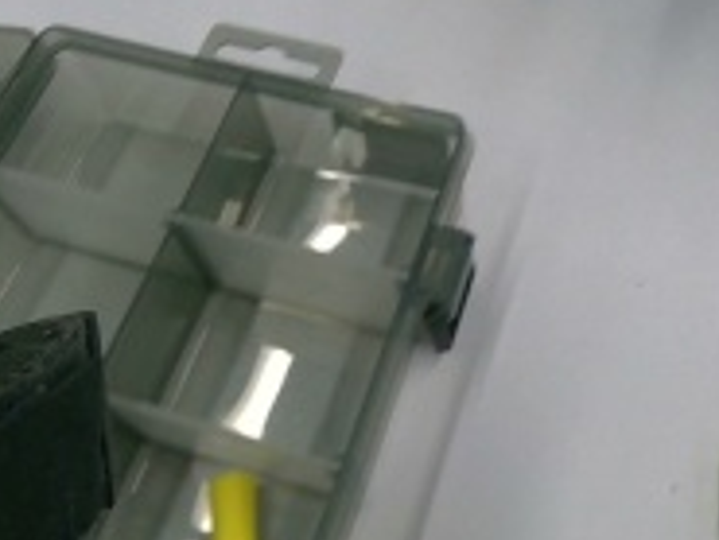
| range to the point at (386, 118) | 23.3 centimeters. |
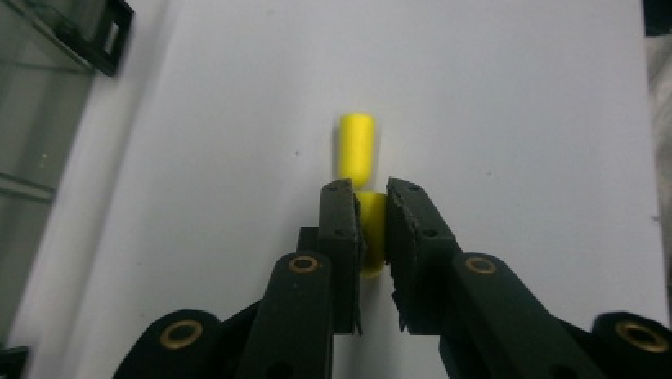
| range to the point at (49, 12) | 10.3 centimeters. |
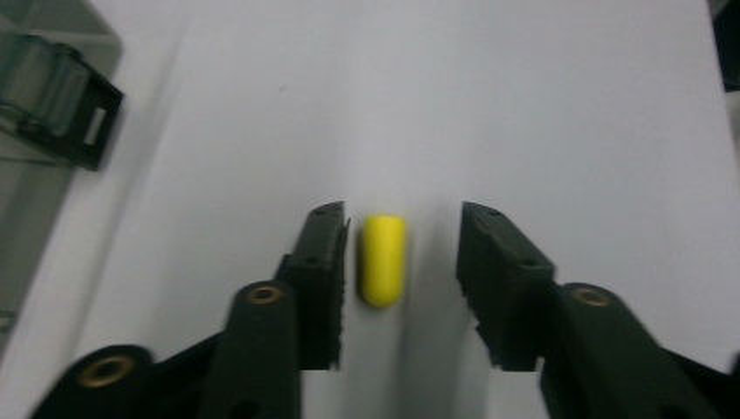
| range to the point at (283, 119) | 12.8 centimeters. |
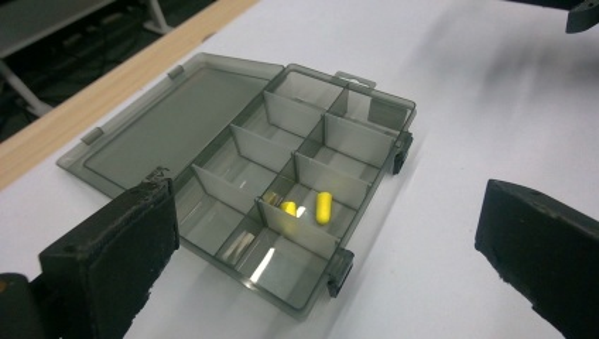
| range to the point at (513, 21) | 40.9 centimeters. |
